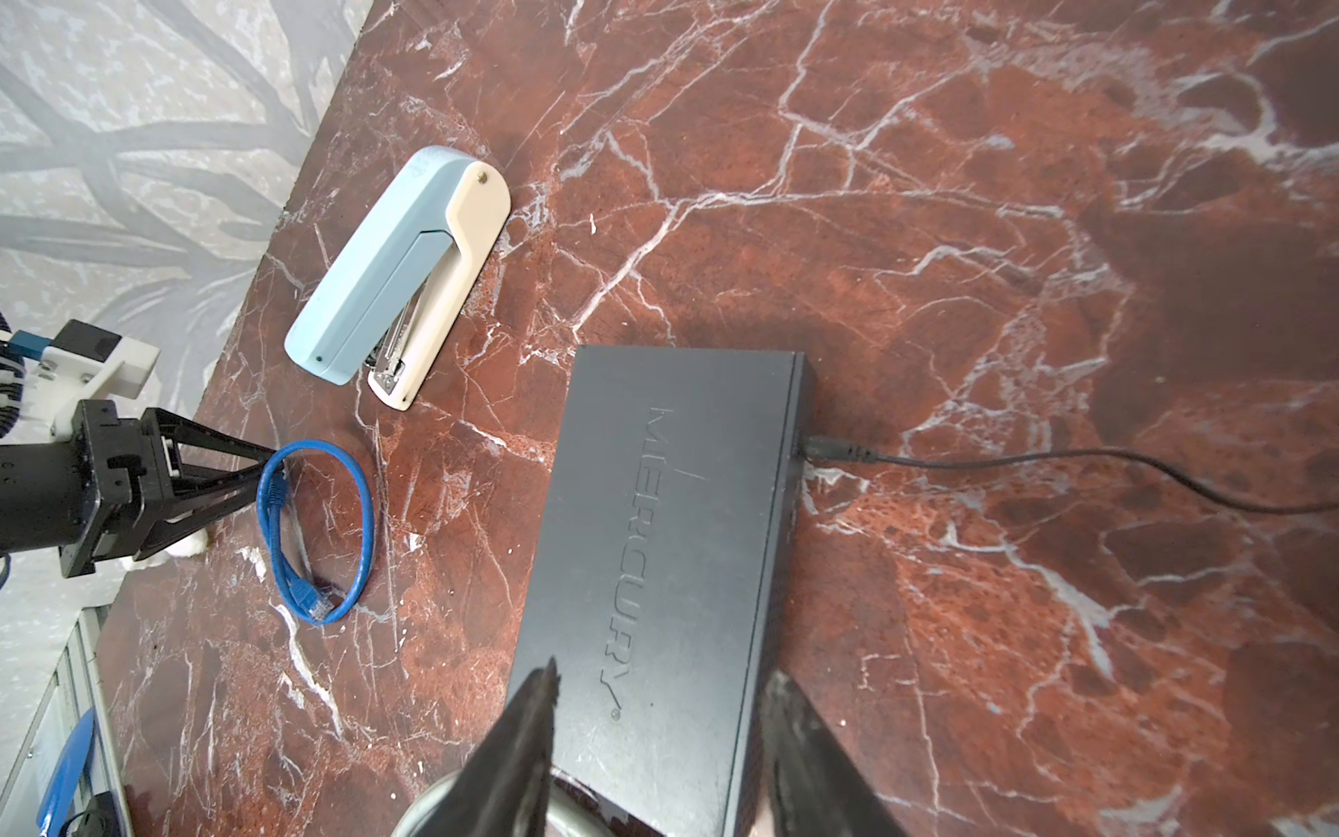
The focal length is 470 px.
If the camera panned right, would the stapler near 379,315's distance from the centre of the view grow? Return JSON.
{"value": "yes"}
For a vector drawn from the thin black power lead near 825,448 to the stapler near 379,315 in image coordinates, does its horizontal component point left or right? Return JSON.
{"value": "left"}
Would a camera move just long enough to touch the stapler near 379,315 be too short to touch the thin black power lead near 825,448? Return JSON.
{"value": "no"}
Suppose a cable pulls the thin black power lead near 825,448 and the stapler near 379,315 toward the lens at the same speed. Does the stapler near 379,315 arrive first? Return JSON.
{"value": "no"}
